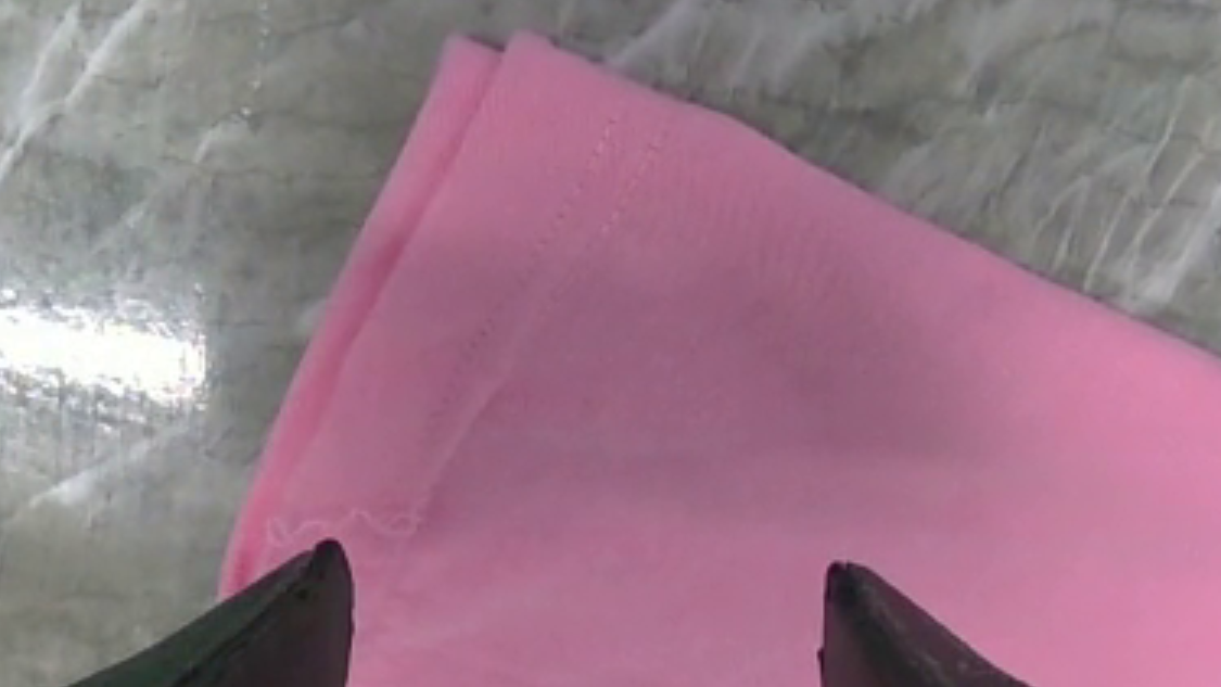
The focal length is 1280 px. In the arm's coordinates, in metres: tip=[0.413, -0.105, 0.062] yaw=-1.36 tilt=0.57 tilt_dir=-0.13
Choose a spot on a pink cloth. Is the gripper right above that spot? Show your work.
Pink cloth: at (633, 376)
Where the gripper would land: (532, 445)
Offset right in the image ≈ 0.015 m
Offset up in the image ≈ 0.010 m
Image right, in the arm's axes = (cos(yaw), sin(yaw)) = (cos(-1.36), sin(-1.36)) = (0.209, -0.978)
Image up, in the arm's axes = (-sin(yaw), cos(yaw)) = (0.978, 0.209)
Move = offset right × image right + offset up × image up = 0.015 × (0.209, -0.978) + 0.010 × (0.978, 0.209) = (0.013, -0.013) m
New position = tip + move = (0.413, -0.105) + (0.013, -0.013) = (0.426, -0.118) m
Distance to move = √(0.013² + (-0.013)²) = 0.018 m
Lined up (within 0.02 m)? 0.018 < 0.02, so yes
